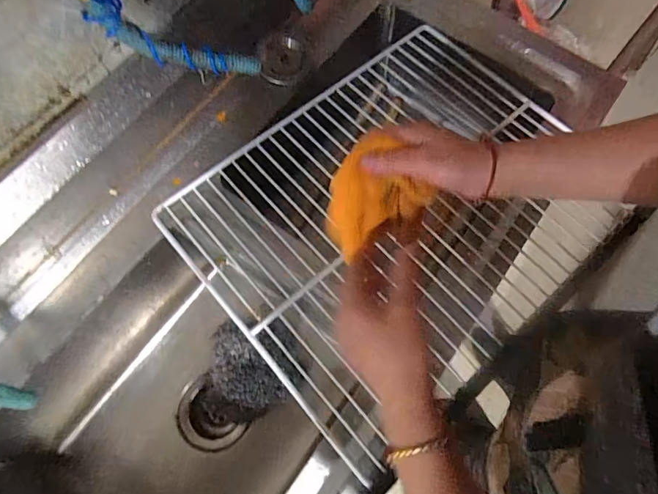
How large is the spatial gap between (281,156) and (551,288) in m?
0.385

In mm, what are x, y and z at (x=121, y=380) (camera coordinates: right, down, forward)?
(-318, 204, 679)

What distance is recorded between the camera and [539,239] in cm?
52.0

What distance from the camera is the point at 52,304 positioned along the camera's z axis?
1.747 ft

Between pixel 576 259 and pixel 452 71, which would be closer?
pixel 576 259

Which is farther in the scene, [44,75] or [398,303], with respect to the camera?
[44,75]

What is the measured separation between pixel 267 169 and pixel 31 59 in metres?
0.266

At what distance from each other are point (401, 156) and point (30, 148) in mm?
403

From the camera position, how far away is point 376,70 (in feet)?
2.094

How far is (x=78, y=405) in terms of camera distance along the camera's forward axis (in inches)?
25.27

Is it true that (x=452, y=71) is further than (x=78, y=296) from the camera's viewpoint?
Yes

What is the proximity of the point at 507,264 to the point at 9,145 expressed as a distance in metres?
0.570

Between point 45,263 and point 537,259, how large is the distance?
0.603 m

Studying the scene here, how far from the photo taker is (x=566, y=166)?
1.135ft

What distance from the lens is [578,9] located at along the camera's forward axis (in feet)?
3.183

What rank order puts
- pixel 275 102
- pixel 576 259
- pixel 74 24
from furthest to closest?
1. pixel 275 102
2. pixel 576 259
3. pixel 74 24

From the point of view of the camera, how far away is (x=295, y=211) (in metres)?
0.562

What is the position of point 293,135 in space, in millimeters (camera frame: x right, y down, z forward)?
(-49, -155, 600)

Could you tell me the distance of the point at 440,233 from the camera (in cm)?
52.8

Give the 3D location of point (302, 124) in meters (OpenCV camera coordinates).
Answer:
(-0.037, -0.173, 0.607)

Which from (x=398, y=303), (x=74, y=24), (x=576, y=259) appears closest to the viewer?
(x=398, y=303)

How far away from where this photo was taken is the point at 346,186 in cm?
39.5

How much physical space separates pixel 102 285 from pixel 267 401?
283mm
